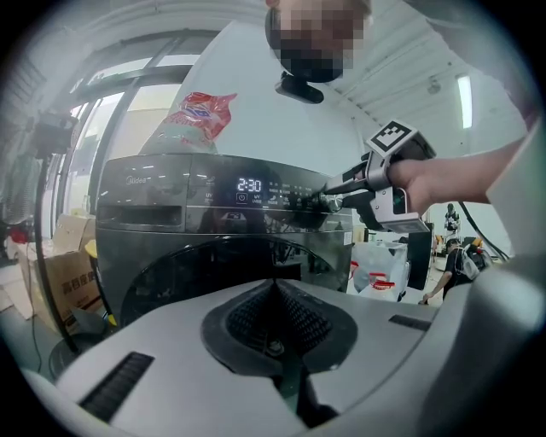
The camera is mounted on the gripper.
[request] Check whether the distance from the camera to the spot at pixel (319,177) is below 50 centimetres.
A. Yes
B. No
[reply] A
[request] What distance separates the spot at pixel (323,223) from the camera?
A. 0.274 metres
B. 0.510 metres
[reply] A
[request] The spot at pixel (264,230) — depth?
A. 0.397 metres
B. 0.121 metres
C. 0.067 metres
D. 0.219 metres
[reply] D
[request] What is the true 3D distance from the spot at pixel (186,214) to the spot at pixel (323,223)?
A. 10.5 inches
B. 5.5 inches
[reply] A
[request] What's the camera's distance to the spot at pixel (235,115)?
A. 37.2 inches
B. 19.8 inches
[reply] A
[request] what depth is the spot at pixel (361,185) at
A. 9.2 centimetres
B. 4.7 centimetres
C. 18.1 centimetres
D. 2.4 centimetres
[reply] C
